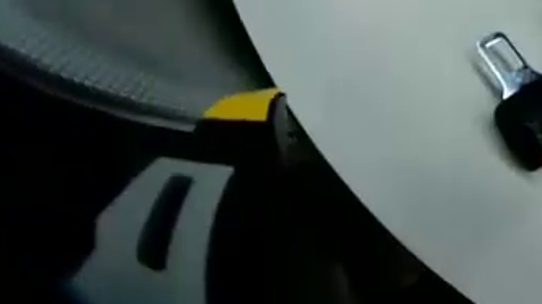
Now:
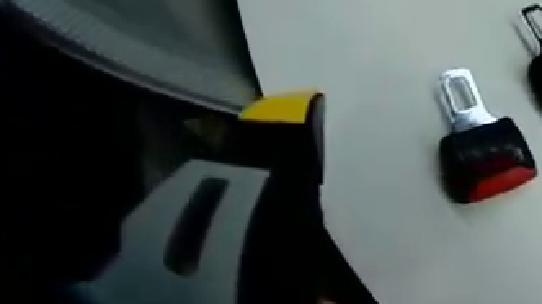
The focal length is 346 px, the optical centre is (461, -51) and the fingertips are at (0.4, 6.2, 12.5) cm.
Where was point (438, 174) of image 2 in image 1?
[499, 143]
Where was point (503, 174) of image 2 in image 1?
out of view
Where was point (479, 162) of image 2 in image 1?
out of view
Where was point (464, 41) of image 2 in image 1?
[485, 8]
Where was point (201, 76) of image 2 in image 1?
[214, 91]
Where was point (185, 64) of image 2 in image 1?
[194, 82]
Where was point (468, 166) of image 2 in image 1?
[534, 124]
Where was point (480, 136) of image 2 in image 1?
[538, 91]
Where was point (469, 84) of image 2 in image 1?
[508, 46]
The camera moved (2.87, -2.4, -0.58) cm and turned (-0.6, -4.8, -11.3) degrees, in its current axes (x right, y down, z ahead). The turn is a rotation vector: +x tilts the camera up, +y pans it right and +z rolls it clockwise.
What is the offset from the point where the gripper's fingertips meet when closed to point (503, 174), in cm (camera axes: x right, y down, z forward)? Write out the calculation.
In image 1: out of view, so can't triangulate
Depth by eye ≈ 16.3 cm
Right of the camera ≈ 2.4 cm
Down from the camera ≈ 12.6 cm
From the fingertips = (right, down, depth) − fingertips = (2.4, 12.6, 16.3) − (0.4, 6.2, 12.5) = (2.0, 6.4, 3.8) cm
If I closed now, would that point be between the fingertips? no
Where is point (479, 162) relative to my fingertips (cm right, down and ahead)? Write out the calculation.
In image 1: out of view, so can't triangulate
Depth by eye ≈ 16.7 cm
Right of the camera ≈ 1.0 cm
Down from the camera ≈ 11.9 cm
From the fingertips = (right, down, depth) − fingertips = (1.0, 11.9, 16.7) − (0.4, 6.2, 12.5) = (0.6, 5.7, 4.2) cm
If I closed now, would that point be between the fingertips? no
